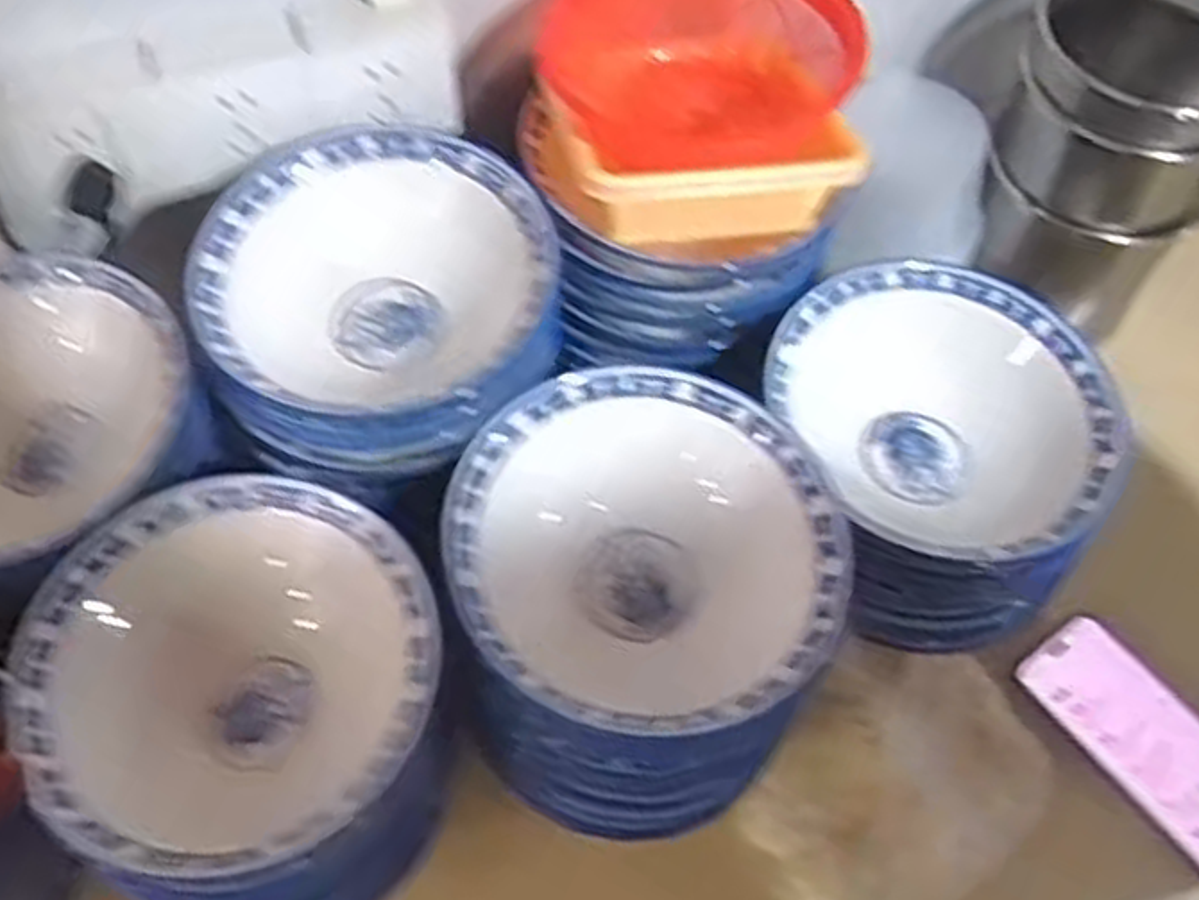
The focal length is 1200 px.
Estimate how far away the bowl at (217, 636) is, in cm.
59.3
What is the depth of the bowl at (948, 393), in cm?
72.1
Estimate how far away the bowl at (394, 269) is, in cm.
69.6
